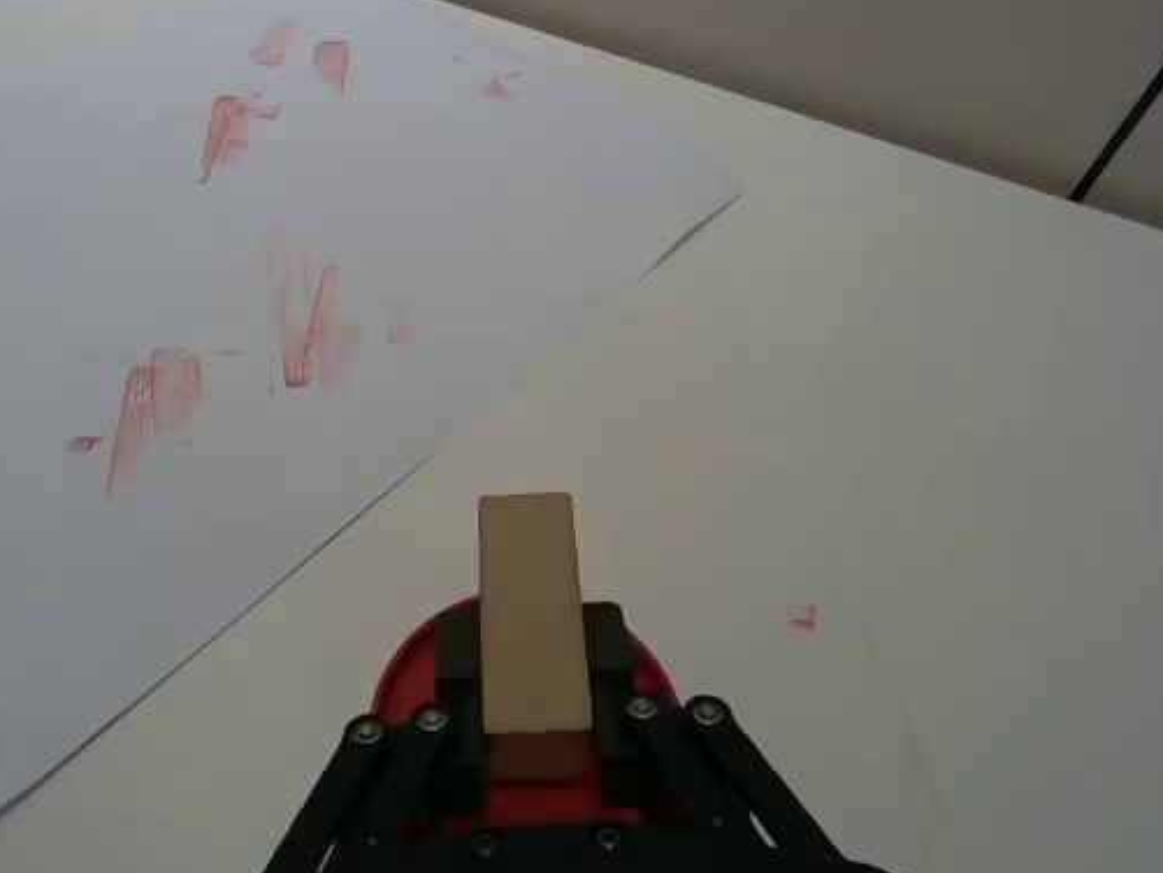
Guess how far the block is from the lens. Answer in mm. Tell me briefly.
About 159 millimetres from the camera.
open gripper how much for the block? Answer in mm. Tell me briefly.
I'd put it at 17 millimetres.
how big is the block lengthwise
Answer in mm. Tell me briefly.
About 49 millimetres, I think.
